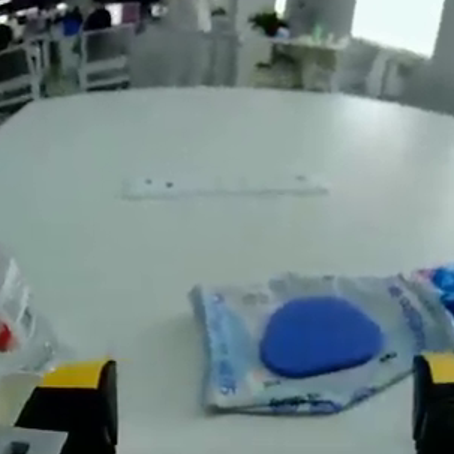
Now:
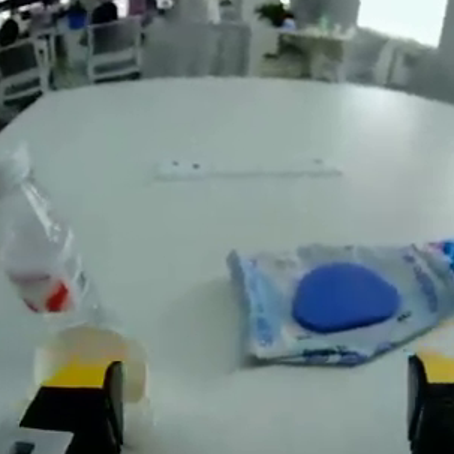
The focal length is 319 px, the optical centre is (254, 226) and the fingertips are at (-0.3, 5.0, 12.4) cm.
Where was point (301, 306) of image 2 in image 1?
[270, 348]
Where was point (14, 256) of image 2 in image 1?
out of view
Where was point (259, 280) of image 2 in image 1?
[225, 318]
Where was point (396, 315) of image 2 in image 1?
[378, 356]
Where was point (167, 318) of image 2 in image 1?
[125, 356]
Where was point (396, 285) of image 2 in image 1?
[379, 322]
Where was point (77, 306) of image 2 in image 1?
[22, 346]
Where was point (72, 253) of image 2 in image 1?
[15, 291]
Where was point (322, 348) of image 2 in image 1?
[292, 397]
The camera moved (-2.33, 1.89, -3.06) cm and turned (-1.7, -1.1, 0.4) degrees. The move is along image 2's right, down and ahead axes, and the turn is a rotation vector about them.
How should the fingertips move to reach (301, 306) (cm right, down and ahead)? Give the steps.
Match in image 1: (270, 348)
Lens distortion: too large to triangulate
Estimated depth: about 27.8 cm
Right of the camera: about 4.2 cm
Down from the camera: about 7.1 cm
Offset = (right, down, depth) - fingertips = (4.2, 7.1, 27.8) - (-0.3, 5.0, 12.4) = (4.5, 2.1, 15.4) cm
Would closing now pinch that exact spot? no
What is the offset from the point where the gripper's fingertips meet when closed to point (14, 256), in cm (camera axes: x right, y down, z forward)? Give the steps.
Match in image 1: out of view, so can't triangulate
Estimated depth: about 15.4 cm
Right of the camera: about -14.8 cm
Down from the camera: about 1.8 cm
Offset = (right, down, depth) - fingertips = (-14.8, 1.8, 15.4) - (-0.3, 5.0, 12.4) = (-14.5, -3.2, 3.0) cm
Would closing now pinch that exact spot? no
